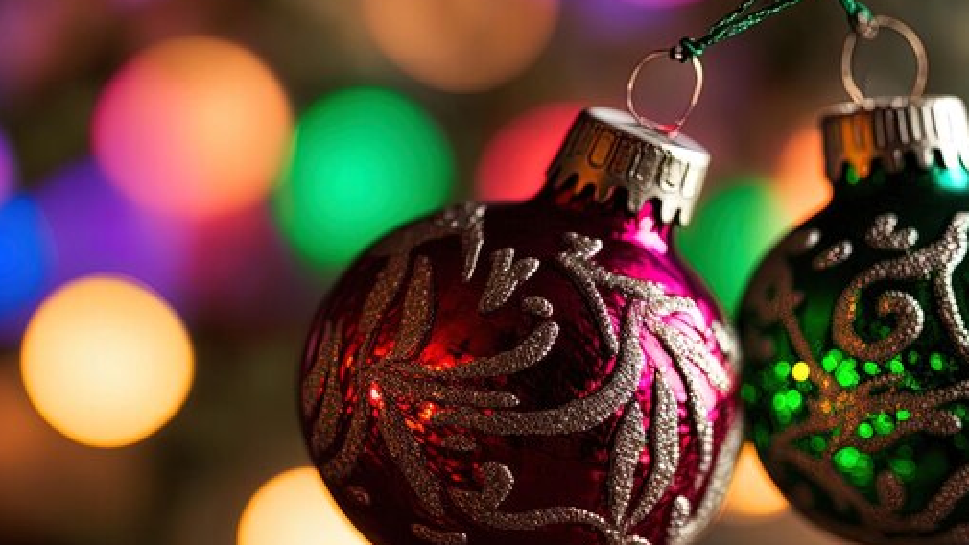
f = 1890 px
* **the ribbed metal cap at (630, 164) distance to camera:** 26.2cm
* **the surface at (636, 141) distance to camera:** 26.2cm
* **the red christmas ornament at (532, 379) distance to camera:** 24.2cm
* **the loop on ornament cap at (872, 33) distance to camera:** 26.7cm
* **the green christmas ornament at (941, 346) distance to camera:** 24.8cm
